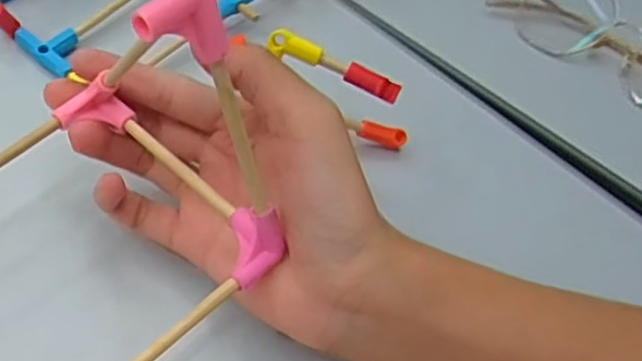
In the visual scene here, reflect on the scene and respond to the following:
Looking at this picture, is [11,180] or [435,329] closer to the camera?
[435,329]

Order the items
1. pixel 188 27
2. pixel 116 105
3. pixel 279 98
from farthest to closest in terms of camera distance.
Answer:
pixel 116 105 → pixel 279 98 → pixel 188 27

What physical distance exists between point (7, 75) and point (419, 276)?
239 millimetres

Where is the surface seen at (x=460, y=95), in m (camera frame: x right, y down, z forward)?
(0.074, -0.046, 0.403)

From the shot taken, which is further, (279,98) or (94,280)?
(94,280)

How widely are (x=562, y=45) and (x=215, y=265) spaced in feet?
0.92

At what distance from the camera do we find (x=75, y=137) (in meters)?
0.26

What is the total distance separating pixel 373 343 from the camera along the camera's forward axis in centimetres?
24.6

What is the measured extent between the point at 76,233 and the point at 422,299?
15.0cm

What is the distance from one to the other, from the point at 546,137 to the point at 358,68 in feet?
0.42

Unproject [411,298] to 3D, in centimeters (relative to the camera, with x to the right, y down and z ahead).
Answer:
(3.1, 4.2, 24.1)

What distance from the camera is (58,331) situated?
0.26 m

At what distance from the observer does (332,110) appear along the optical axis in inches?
9.72

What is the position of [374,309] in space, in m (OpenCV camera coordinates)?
(0.018, 0.046, 0.239)

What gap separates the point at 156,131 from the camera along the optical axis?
283 mm

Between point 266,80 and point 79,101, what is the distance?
8.1 centimetres

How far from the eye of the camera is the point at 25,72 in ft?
1.11

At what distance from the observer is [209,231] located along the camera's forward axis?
0.27 m

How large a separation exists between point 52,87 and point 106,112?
2.8 centimetres

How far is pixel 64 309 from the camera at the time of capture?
268 mm

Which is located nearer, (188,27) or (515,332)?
(188,27)

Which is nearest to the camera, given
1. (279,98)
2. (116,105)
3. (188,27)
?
(188,27)

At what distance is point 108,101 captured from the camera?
0.883ft
